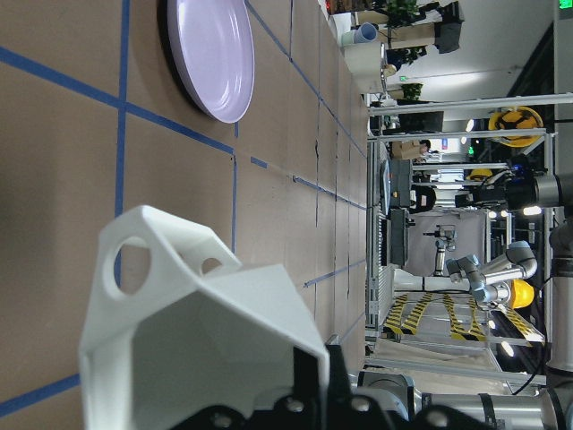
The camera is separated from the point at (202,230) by 20.4 cm.
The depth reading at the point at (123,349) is 14.9 cm.
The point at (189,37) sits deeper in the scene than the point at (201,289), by 34.0 cm.
